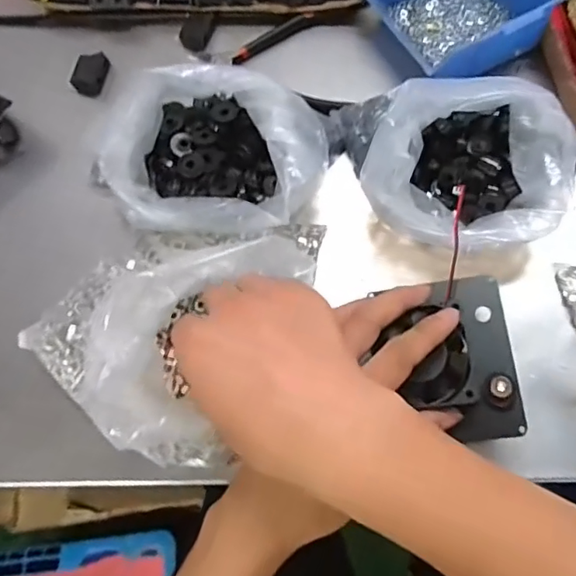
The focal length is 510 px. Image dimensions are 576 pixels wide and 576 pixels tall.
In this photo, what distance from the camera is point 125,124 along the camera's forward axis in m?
0.342

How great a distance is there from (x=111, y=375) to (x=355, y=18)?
0.363 metres

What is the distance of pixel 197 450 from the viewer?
13.26 inches

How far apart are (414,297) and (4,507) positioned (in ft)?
2.592

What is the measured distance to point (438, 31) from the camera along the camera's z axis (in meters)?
0.423

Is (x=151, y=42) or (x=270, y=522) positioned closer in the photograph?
(x=270, y=522)

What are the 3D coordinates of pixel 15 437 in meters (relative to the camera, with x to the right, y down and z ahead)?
(-0.167, 0.088, 0.377)

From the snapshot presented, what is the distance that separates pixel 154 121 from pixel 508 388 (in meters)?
0.291

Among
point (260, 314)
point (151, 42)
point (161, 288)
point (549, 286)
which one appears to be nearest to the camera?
point (260, 314)

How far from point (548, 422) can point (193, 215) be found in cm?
26.9

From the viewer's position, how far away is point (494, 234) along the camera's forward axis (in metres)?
0.322

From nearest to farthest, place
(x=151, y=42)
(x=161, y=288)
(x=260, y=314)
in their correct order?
(x=260, y=314) < (x=161, y=288) < (x=151, y=42)

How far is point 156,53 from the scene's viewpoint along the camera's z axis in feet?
1.756

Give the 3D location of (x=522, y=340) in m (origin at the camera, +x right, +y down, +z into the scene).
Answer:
(0.167, 0.036, 0.353)

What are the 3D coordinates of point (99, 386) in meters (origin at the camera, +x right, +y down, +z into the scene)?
(-0.094, 0.047, 0.297)

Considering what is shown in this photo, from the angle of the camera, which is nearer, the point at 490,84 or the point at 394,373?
the point at 394,373

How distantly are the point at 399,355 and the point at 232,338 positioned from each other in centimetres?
9.3

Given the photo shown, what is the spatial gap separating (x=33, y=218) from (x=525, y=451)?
17.50 inches

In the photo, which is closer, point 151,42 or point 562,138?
point 562,138

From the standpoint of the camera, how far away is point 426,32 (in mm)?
423

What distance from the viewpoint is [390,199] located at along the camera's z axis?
1.099ft

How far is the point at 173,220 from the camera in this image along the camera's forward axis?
35.6 cm

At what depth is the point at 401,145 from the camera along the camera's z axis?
33.1 centimetres
